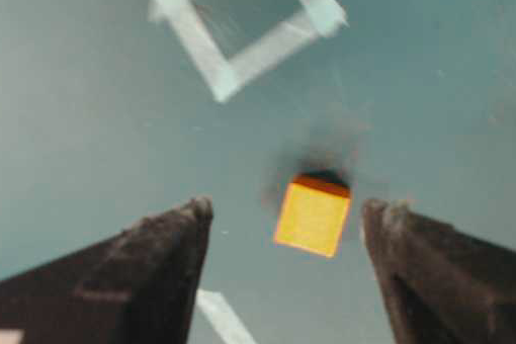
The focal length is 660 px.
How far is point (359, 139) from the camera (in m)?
0.29
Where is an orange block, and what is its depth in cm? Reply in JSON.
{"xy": [314, 216], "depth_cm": 27.9}
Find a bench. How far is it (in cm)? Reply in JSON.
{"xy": [464, 76], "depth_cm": 28.0}
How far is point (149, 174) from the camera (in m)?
0.31
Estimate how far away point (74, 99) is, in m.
0.31
